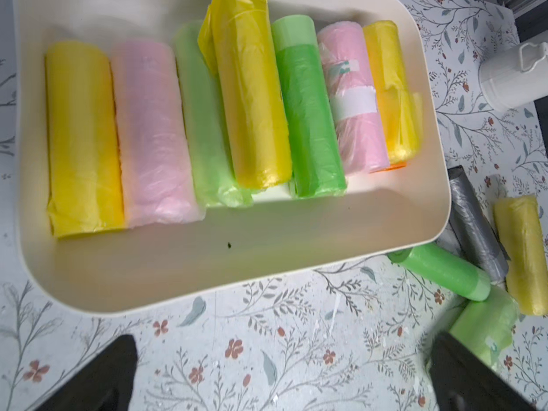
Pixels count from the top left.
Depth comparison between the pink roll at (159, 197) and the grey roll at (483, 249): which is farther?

the grey roll

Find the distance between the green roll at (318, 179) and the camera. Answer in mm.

242 mm

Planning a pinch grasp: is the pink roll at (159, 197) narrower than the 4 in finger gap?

yes

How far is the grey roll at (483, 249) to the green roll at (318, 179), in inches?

11.4 in

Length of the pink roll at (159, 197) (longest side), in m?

0.134 m

